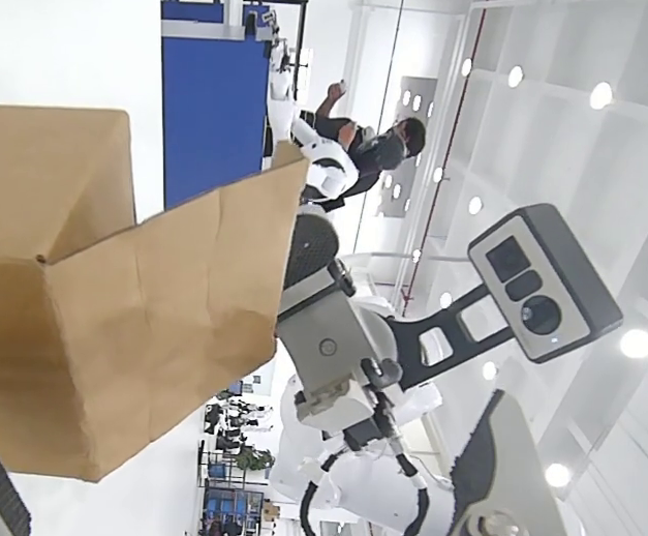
depth from camera for the point at x=457, y=73 Its depth is about 7459 millimetres.
The point at x=127, y=333 is how far from the camera? Close to 117 millimetres.
Estimate depth: the point at x=130, y=348. Maybe 119 millimetres.
How far away does the point at x=49, y=423 sit from the point where this was shot? I'd estimate 114 millimetres.
